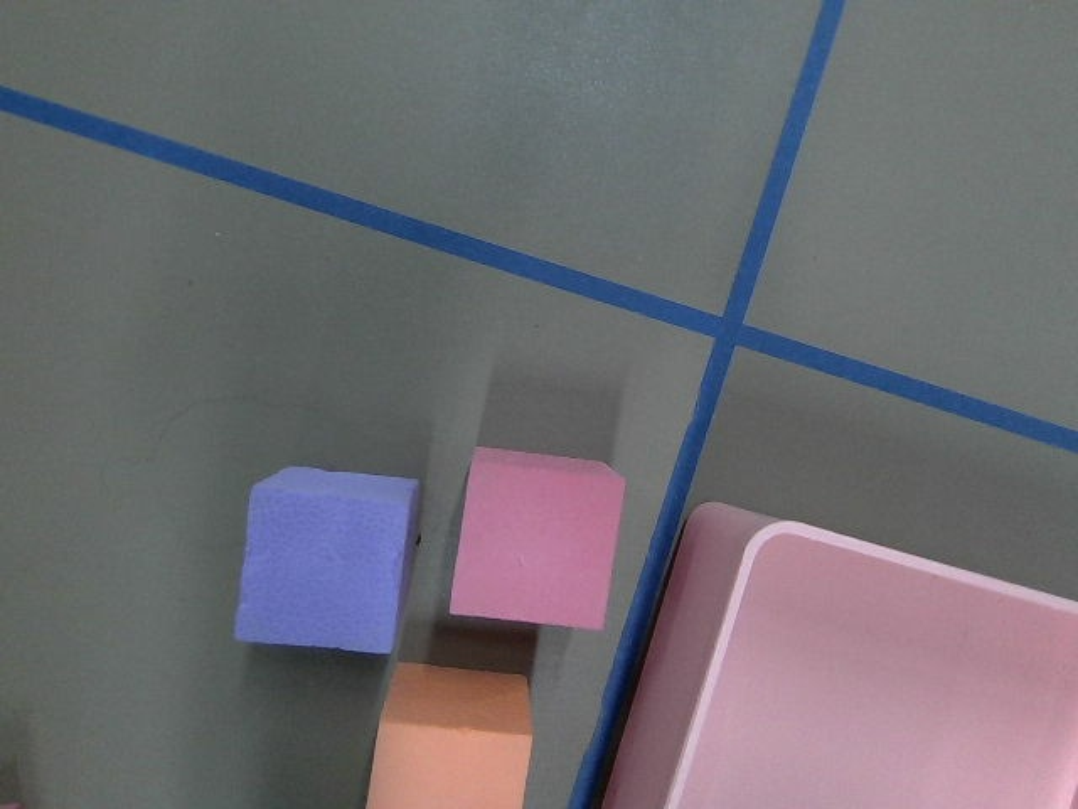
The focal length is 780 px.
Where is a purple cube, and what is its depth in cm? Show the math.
Position in the image: (329, 555)
Endpoints: (314, 645), (335, 473)
Span in the image = √((335 - 314)² + (645 - 473)²) = 173 px
Real span ≈ 7.0 cm
Depth = focal length × real span / span in the image = 780 × 7.0 / 173 = 31.6 cm
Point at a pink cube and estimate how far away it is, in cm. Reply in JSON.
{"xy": [534, 535], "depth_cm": 29.6}
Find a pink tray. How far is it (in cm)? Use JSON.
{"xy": [876, 676], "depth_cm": 36.4}
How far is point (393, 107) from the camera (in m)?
0.344
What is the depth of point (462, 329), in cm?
34.9
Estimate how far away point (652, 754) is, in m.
0.299
